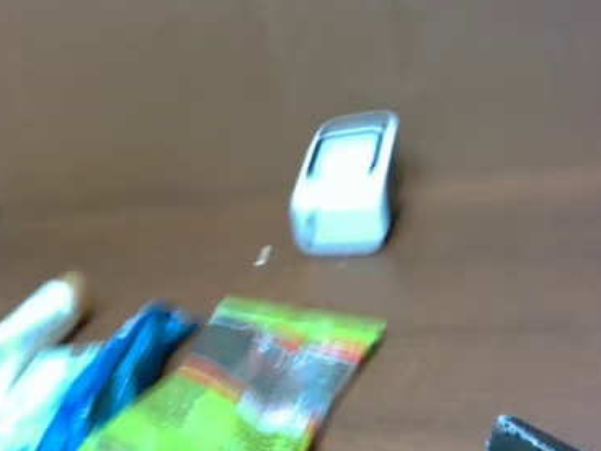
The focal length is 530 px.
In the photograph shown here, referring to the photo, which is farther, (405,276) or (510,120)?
(510,120)

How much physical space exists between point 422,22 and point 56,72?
1.762 ft

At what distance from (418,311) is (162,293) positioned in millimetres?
262

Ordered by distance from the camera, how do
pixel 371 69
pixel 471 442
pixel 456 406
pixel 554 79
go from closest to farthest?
pixel 471 442, pixel 456 406, pixel 554 79, pixel 371 69

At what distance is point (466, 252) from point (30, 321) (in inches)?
15.65

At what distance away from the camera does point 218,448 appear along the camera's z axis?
29.8cm

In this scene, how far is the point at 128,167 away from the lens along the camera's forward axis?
2.672 feet

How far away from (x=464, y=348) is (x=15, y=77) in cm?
79.5

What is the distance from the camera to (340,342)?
38.6cm

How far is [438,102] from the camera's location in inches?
24.12

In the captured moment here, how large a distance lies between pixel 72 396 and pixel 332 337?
191 mm

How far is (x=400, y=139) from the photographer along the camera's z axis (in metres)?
0.645

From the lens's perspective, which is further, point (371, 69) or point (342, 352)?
point (371, 69)

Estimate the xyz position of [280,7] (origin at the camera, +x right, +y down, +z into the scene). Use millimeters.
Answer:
(-26, -251, 623)

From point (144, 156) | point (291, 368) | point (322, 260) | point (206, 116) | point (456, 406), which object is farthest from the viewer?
point (144, 156)

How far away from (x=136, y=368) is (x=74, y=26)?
564mm

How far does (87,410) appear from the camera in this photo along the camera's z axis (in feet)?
1.101

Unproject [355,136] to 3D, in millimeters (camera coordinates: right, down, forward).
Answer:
(53, -90, 555)

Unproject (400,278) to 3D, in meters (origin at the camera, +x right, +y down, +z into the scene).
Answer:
(0.083, 0.045, 0.461)

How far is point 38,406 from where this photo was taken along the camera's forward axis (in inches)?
14.21

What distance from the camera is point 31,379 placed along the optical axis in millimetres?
396

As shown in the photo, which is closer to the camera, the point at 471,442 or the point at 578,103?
the point at 471,442

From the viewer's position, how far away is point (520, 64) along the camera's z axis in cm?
56.9
